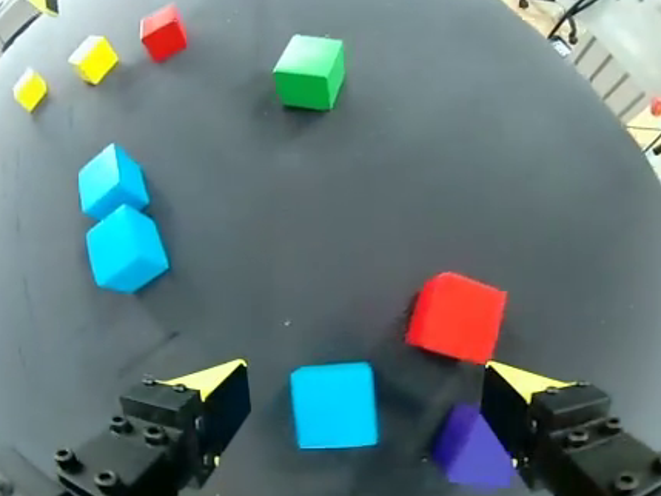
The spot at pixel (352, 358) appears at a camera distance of 142 mm.
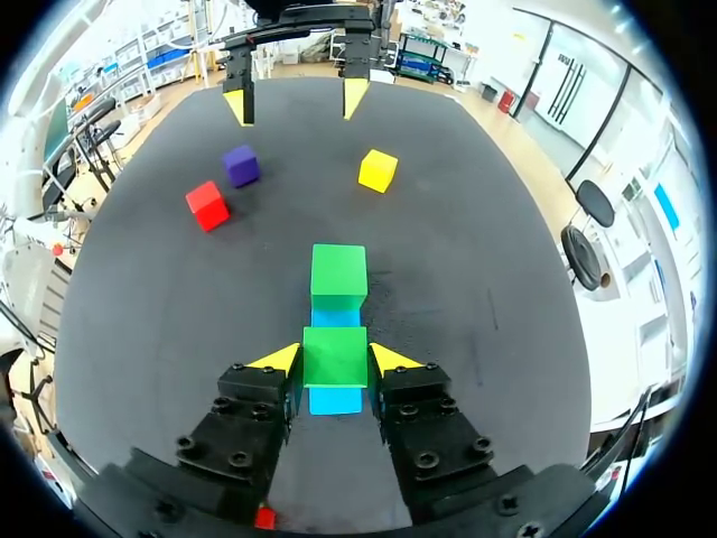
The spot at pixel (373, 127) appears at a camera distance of 314 mm.
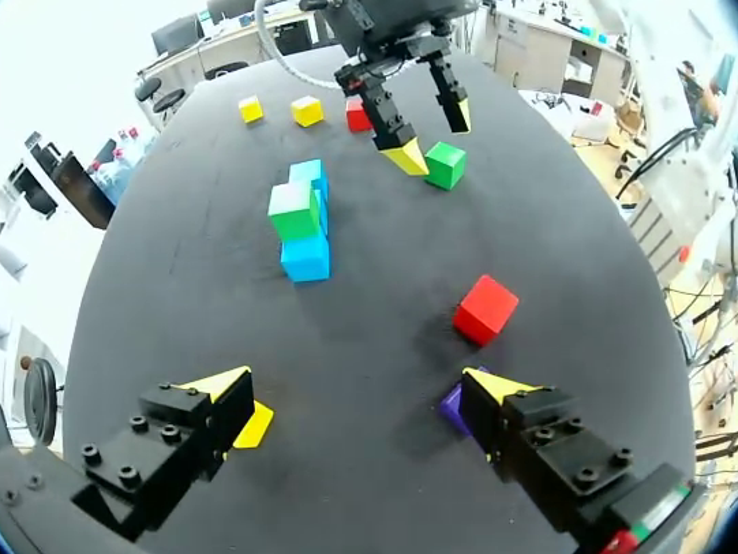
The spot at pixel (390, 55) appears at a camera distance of 178 mm.
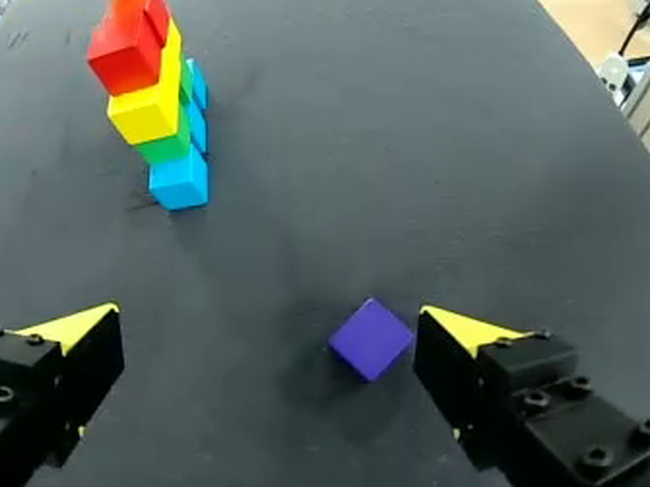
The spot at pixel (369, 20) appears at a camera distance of 316 mm.
